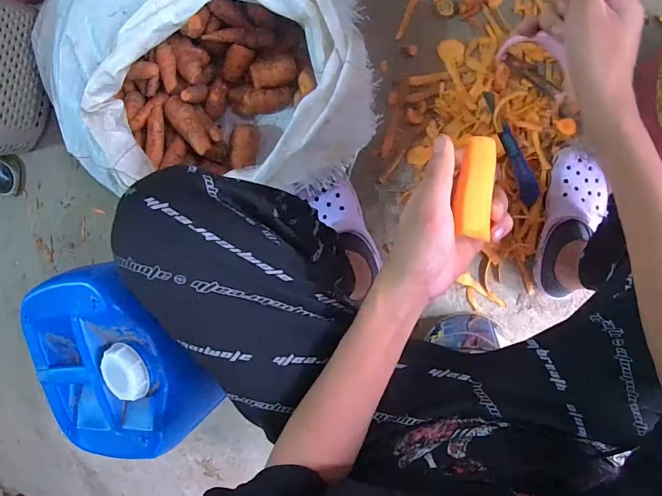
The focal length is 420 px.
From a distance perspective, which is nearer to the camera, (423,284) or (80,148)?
(423,284)

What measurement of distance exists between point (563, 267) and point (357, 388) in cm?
40.6

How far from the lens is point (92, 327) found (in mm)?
482

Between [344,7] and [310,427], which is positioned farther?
[344,7]

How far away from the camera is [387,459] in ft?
1.10

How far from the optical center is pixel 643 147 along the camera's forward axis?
21.3cm

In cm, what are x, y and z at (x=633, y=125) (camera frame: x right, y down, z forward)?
(19.2, -8.4, 21.4)

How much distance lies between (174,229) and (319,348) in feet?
0.51

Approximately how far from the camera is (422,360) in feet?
1.25

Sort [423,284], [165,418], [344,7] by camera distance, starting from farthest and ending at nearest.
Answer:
[344,7], [165,418], [423,284]

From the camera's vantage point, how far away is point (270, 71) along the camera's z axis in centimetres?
64.6

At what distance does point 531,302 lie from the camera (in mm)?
657

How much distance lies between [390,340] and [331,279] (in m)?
0.20

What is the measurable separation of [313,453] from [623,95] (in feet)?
1.16

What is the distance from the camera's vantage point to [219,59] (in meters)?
0.70

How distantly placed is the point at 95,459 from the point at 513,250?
3.928 feet

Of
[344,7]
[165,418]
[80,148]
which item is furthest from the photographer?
[80,148]

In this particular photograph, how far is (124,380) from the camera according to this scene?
451mm

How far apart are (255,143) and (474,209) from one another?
51.0cm

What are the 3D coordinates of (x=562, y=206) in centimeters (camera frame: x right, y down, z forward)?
(34.7, -6.6, 56.9)

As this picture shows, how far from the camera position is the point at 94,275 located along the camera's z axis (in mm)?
477

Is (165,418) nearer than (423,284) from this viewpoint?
No

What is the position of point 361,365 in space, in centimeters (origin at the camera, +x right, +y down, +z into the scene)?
(2.2, 9.0, 31.7)
